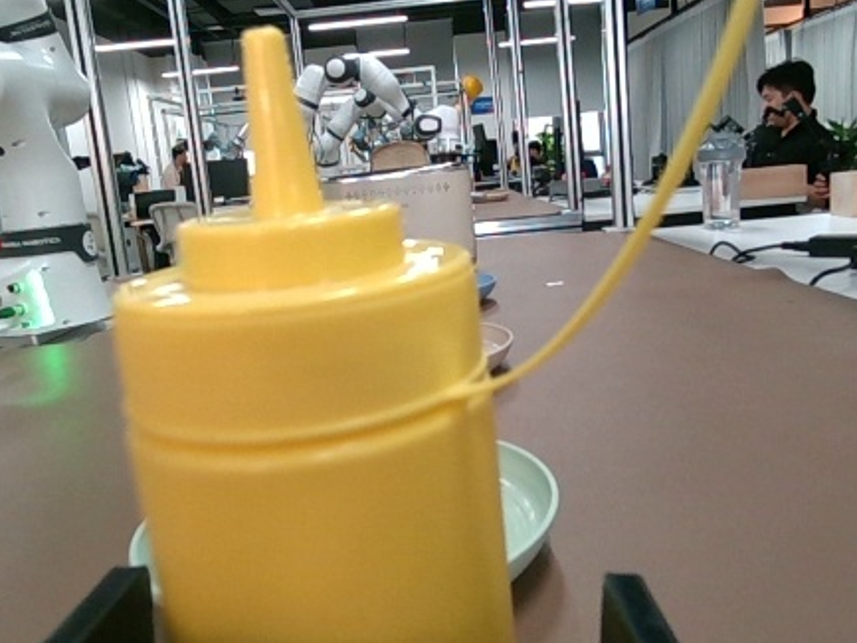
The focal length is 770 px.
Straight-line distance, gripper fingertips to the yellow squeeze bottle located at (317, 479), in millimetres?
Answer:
68
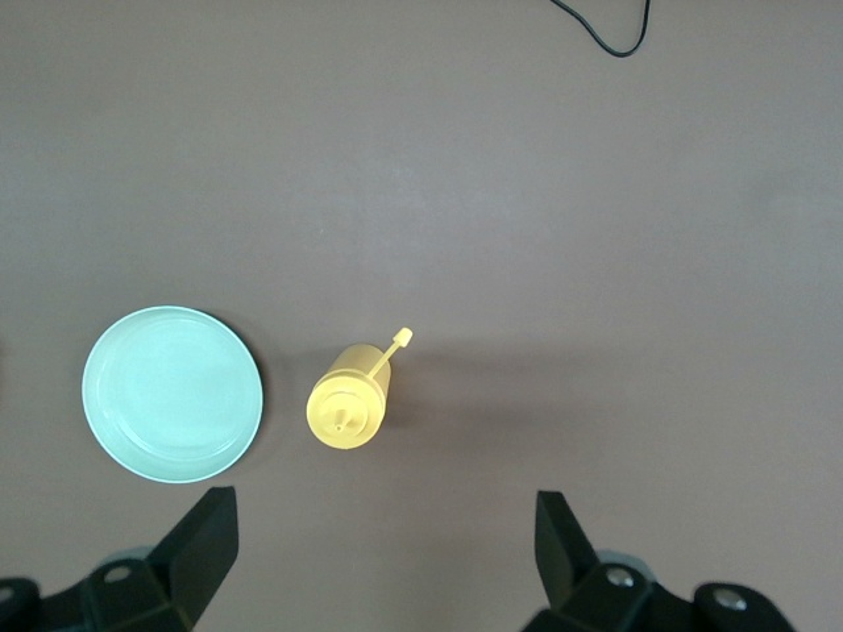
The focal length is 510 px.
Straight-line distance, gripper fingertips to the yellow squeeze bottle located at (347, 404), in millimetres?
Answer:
251
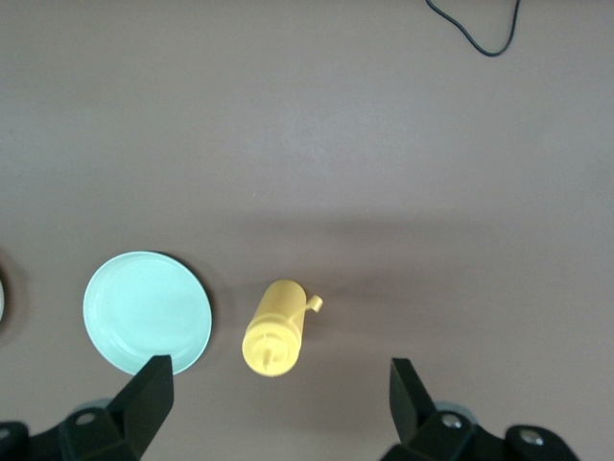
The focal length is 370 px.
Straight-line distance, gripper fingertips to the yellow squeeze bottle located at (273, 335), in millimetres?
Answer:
240
